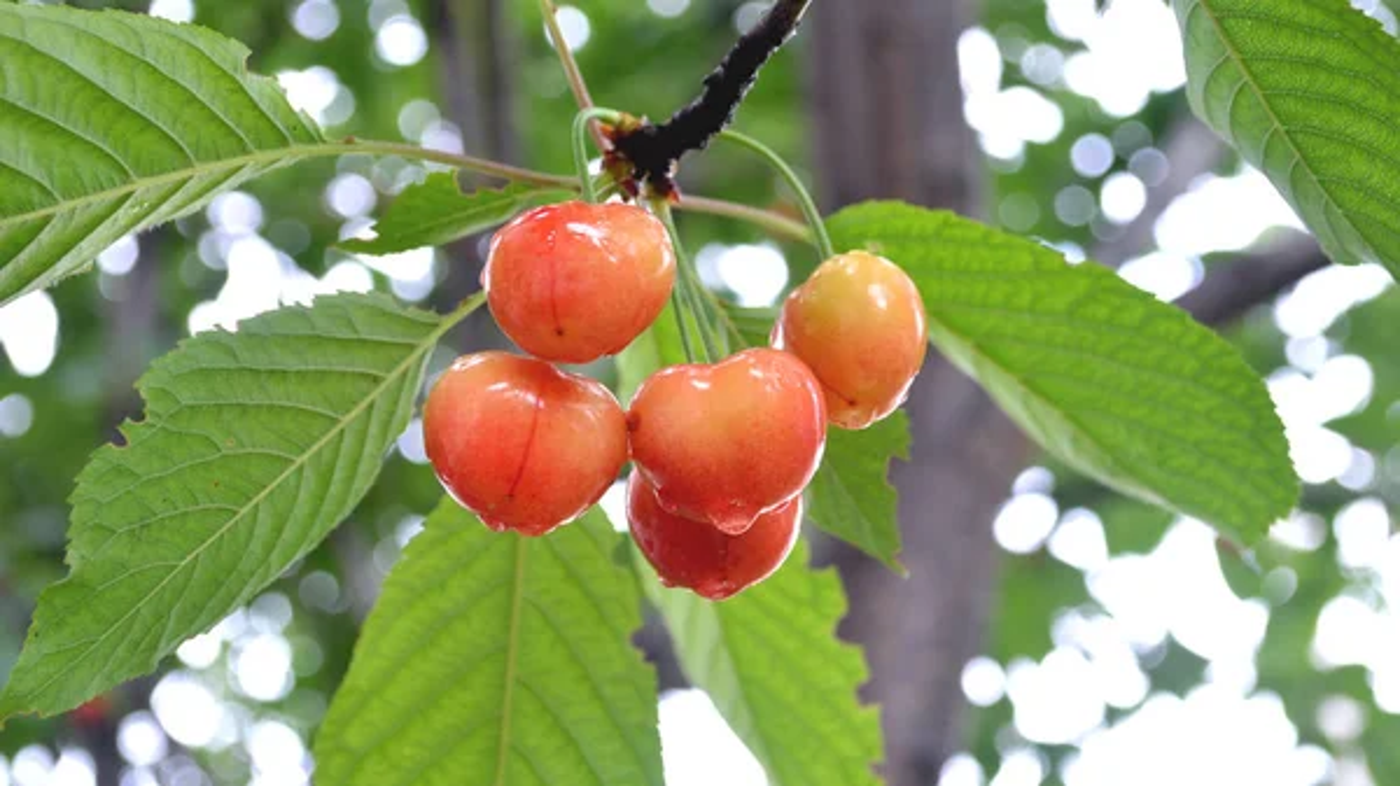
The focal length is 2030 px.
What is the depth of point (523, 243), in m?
0.220
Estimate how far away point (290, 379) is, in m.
0.243
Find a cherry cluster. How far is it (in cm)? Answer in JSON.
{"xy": [677, 416], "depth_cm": 22.0}
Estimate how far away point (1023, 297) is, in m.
0.267
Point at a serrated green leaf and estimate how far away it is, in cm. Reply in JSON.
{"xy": [1095, 367], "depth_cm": 26.9}
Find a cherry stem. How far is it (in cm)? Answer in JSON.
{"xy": [691, 292], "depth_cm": 24.9}
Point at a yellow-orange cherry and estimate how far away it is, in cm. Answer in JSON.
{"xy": [729, 434], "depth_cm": 21.8}
